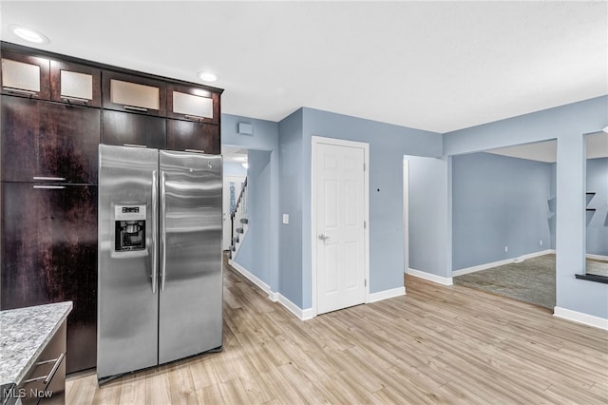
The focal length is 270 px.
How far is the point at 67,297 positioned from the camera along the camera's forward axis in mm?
2164

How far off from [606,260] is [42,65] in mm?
10509

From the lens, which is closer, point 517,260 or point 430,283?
point 430,283

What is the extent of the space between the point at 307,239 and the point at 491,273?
14.4 ft

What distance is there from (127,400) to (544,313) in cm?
470

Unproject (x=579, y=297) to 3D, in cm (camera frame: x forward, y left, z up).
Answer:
(321, -333, -114)

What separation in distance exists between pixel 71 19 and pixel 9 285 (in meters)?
1.98

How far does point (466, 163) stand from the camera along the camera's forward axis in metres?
5.39

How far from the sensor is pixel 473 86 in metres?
2.81

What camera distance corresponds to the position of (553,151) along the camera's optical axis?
6.01 m

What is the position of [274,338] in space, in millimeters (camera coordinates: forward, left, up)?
(2869, 324, -1476)

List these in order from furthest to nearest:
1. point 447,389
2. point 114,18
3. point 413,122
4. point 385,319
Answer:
1. point 413,122
2. point 385,319
3. point 447,389
4. point 114,18

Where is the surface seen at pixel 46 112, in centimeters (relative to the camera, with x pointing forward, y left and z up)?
(212, 207, 72)

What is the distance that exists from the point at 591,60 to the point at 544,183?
6.46 meters

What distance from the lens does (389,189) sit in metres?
4.09

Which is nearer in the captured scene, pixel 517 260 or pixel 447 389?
pixel 447 389

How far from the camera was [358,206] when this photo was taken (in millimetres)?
3779

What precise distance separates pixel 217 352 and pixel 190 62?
271 centimetres

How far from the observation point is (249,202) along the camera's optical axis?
5.07 m

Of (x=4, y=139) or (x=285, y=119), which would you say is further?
(x=285, y=119)

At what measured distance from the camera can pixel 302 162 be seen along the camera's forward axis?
3363 mm

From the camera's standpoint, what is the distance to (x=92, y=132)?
2268mm

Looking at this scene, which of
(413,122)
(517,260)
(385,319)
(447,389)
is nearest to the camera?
(447,389)
